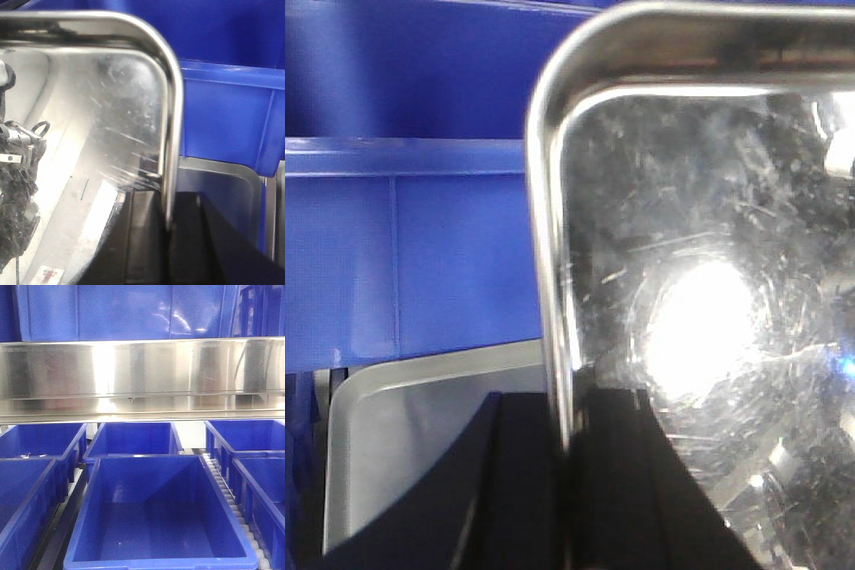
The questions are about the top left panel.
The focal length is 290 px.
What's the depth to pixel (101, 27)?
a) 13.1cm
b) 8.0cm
a
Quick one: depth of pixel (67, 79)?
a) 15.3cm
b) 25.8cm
a
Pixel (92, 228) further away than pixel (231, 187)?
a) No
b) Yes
a
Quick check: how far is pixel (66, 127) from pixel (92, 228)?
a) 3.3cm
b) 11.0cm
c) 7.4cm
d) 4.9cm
b
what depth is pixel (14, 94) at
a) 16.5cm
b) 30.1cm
a
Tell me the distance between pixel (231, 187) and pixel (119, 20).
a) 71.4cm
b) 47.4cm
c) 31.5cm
c
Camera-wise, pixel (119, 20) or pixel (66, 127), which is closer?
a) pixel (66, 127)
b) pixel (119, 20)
b
